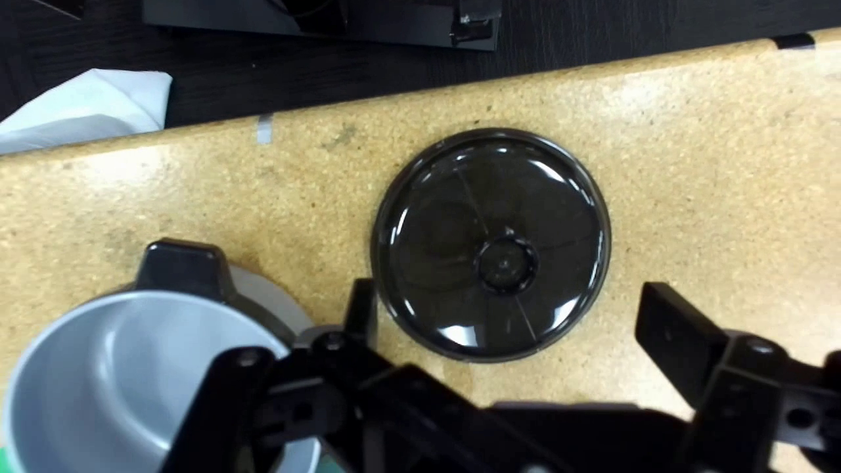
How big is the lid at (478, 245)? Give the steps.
Real size ≈ 12.2 cm
Opposite edges: (372, 245), (609, 245)
Size in the image = 609 − 372 = 237 px
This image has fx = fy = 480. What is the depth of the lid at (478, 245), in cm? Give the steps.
Distance = focal length × real size ÷ size in the image = 480 × 12.2 ÷ 237 = 24.7 cm
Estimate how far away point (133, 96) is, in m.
0.908
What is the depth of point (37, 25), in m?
0.896
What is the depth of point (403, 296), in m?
0.251
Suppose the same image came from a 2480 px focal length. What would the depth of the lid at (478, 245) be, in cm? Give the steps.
Distance = focal length × real size ÷ size in the image = 2480 × 12.2 ÷ 237 = 127.7 cm
